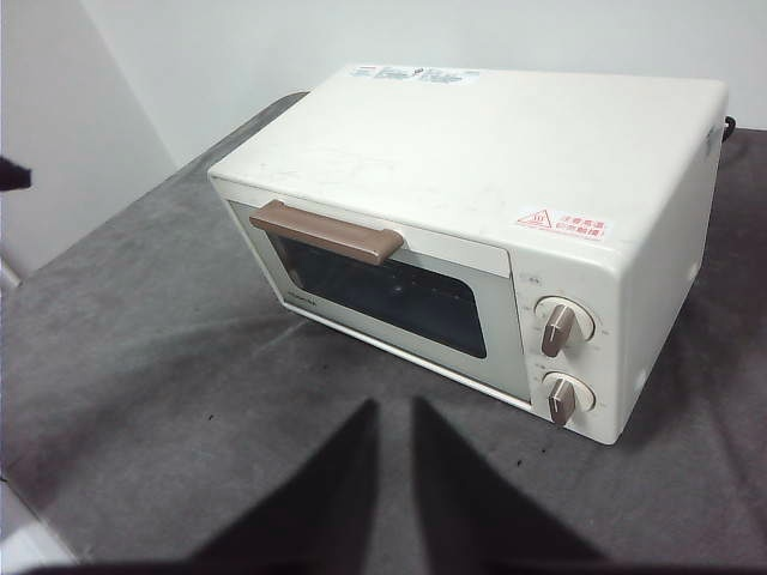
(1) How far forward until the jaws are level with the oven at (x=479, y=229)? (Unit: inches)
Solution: about 8.3 inches
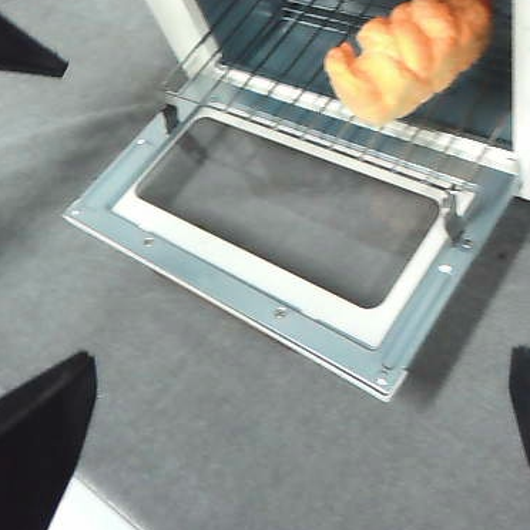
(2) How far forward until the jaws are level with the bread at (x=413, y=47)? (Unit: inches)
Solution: about 11.0 inches
